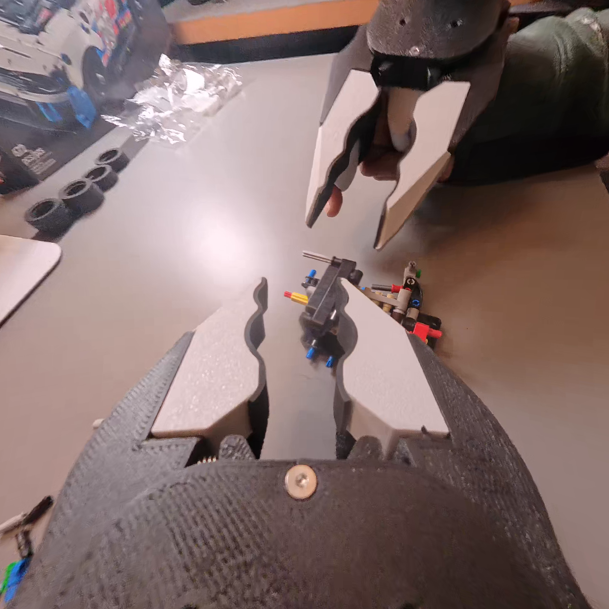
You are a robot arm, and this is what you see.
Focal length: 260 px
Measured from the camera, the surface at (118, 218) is 13 inches away.
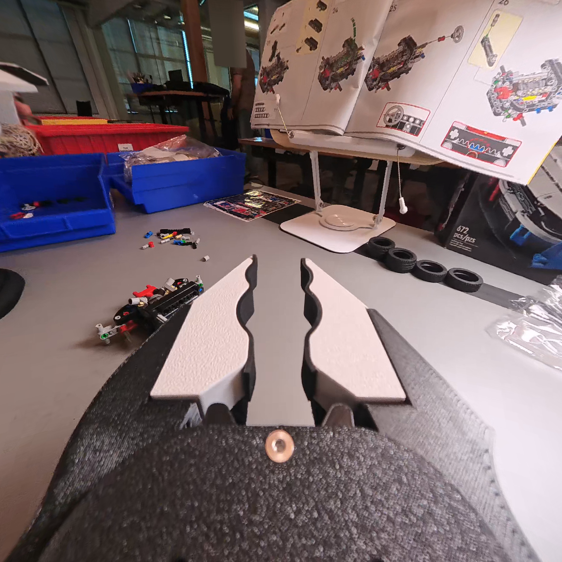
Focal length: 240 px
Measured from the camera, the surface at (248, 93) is 121 inches away.
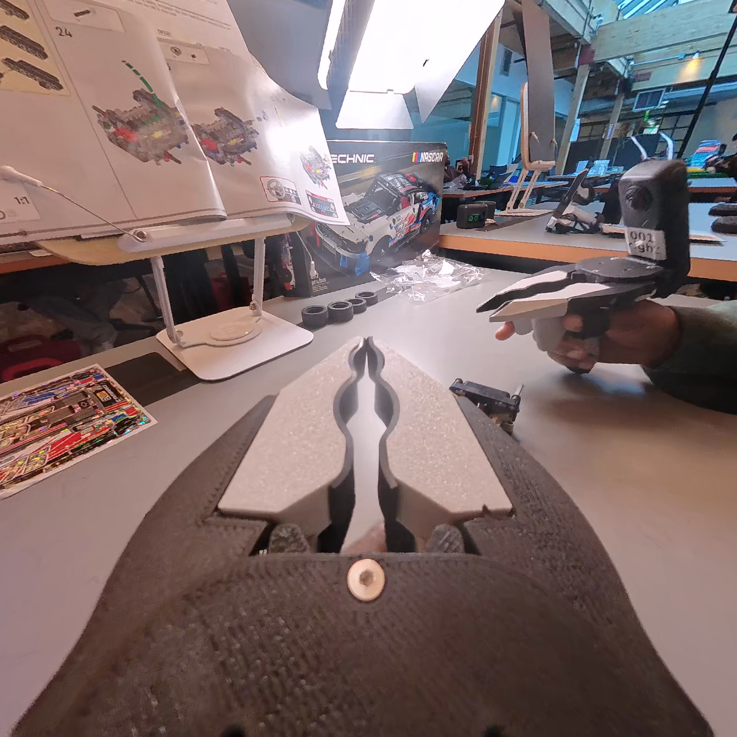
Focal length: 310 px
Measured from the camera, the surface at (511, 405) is 10 inches away.
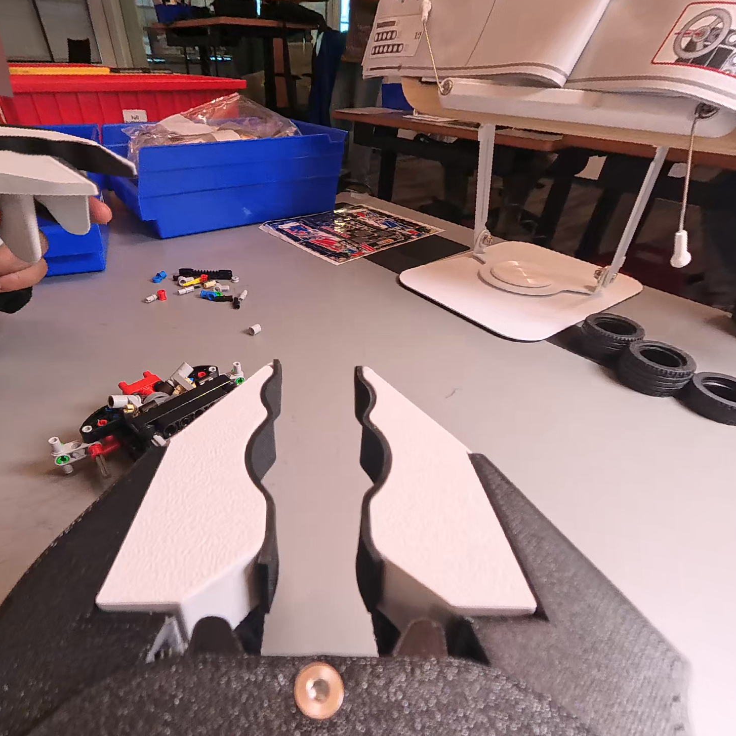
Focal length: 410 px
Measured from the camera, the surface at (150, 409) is 8 inches away.
